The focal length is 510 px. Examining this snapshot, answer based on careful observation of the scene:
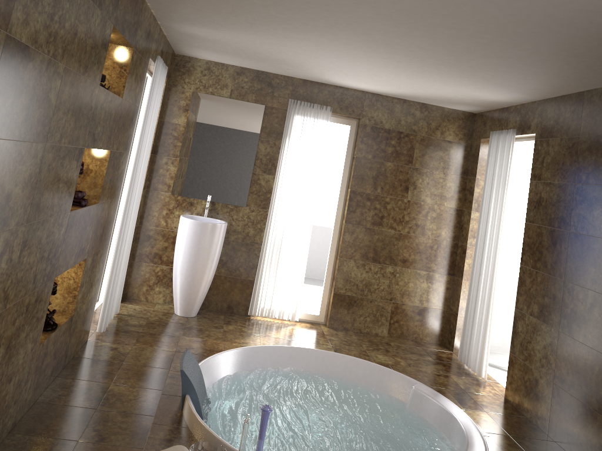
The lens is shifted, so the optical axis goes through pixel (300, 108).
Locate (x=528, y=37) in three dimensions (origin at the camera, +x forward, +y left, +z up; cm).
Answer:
(295, -132, 41)

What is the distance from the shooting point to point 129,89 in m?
3.59

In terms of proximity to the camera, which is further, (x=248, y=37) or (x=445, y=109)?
(x=445, y=109)

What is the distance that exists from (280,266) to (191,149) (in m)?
1.50

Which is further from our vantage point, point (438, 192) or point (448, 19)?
point (438, 192)

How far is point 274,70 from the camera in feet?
17.2

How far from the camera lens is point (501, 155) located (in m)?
4.86

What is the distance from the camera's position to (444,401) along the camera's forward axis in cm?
331

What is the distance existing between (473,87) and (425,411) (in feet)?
8.33

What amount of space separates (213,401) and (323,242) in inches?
194

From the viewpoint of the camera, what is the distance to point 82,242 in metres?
3.14

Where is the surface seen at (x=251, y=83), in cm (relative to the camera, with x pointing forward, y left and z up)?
(538, 53, 27)

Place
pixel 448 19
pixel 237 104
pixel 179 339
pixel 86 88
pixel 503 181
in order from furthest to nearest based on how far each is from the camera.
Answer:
pixel 237 104 → pixel 503 181 → pixel 179 339 → pixel 448 19 → pixel 86 88

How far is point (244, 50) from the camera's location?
4610 millimetres

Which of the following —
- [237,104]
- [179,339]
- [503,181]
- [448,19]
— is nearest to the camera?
[448,19]

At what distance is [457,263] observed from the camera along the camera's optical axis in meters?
5.41

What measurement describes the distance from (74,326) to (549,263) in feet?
11.4

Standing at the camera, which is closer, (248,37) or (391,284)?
(248,37)

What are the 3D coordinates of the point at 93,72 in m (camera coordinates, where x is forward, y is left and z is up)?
(2.73, 1.11, 0.19)

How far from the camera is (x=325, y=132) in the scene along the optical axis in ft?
17.7

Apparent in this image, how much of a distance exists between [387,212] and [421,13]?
120 inches

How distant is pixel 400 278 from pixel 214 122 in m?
2.54

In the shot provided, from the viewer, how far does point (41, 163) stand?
2.24 metres
